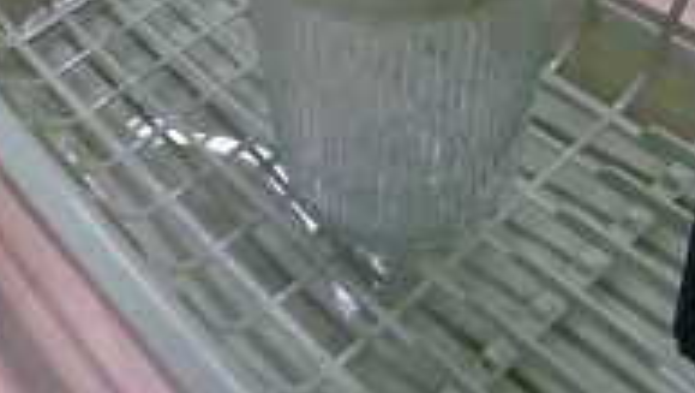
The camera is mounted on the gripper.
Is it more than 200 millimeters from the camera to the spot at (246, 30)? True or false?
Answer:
true
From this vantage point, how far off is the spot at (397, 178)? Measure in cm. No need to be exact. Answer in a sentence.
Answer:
In this image, the depth of the spot at (397, 178) is roughly 21 centimeters.
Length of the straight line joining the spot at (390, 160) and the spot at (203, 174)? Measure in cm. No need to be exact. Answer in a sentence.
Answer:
From the spot at (390, 160) to the spot at (203, 174) it is 13 centimeters.
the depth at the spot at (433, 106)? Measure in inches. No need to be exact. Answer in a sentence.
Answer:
In this image, the depth of the spot at (433, 106) is roughly 7 inches.
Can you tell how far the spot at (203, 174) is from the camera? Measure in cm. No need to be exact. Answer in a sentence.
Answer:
The range from the camera to the spot at (203, 174) is 31 centimeters.
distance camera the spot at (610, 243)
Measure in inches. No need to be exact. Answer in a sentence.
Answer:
The spot at (610, 243) is at a depth of 11 inches.
